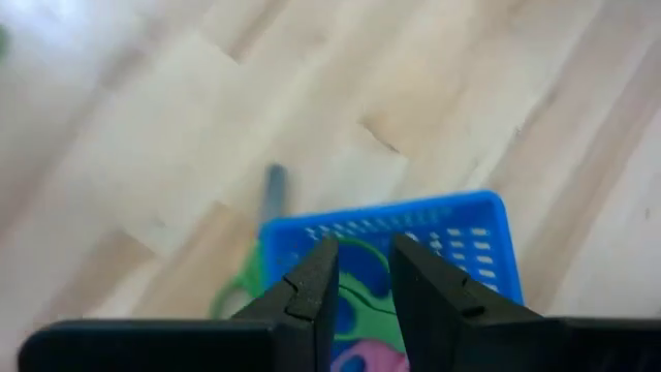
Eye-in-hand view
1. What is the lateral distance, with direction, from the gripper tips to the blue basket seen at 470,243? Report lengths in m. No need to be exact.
right 0.06 metres
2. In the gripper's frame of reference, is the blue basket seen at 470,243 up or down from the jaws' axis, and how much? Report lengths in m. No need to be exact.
down 0.03 metres
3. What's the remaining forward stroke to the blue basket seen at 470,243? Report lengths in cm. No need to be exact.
6 centimetres
